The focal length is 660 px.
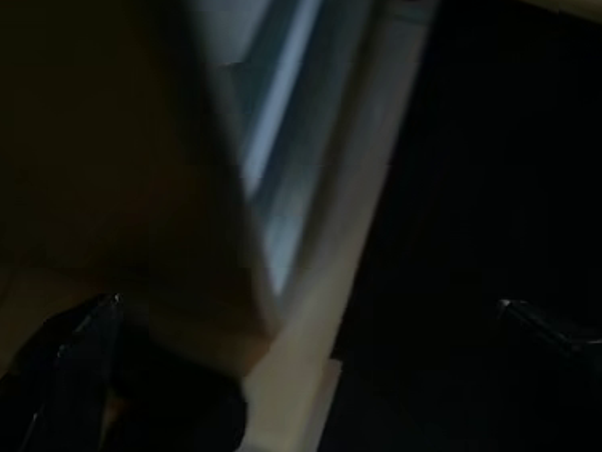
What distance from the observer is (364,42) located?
830 mm

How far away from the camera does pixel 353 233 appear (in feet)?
2.449

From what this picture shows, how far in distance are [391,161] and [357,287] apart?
15.7cm

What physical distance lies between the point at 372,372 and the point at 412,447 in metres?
0.086

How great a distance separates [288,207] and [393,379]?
0.702 feet

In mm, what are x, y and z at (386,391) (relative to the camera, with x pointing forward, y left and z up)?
(693, -90, -175)

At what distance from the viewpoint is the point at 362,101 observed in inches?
31.51

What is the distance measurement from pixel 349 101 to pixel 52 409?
0.751 meters

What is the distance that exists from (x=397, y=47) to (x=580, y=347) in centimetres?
77.5

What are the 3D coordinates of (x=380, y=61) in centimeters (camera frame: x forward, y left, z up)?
(81.8, -9.7, 20.4)

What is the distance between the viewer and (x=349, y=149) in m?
0.781

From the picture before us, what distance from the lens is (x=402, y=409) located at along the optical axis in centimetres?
68.7

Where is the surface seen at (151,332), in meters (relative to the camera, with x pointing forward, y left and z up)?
(0.715, 0.168, -0.118)

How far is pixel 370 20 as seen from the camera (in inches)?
33.02

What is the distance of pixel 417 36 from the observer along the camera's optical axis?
32.46 inches

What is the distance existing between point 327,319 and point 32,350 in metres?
0.644

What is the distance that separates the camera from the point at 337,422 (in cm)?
68.6

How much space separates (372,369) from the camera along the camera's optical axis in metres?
0.700
